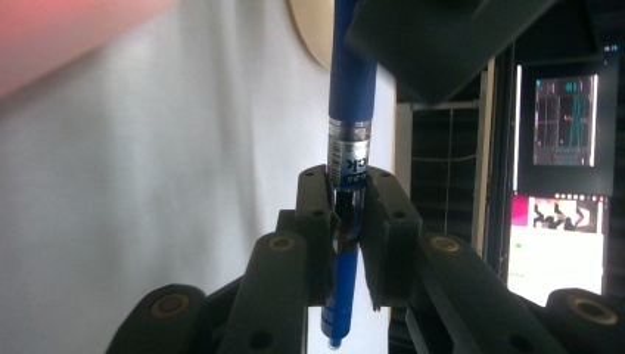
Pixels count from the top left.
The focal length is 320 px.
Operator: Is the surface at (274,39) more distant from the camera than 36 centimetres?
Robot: no
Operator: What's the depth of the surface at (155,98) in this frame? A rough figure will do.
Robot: roughly 11 centimetres
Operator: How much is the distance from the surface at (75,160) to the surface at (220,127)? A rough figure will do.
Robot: roughly 6 centimetres
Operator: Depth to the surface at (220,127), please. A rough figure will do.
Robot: roughly 14 centimetres
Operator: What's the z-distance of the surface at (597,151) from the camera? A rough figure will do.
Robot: roughly 127 centimetres
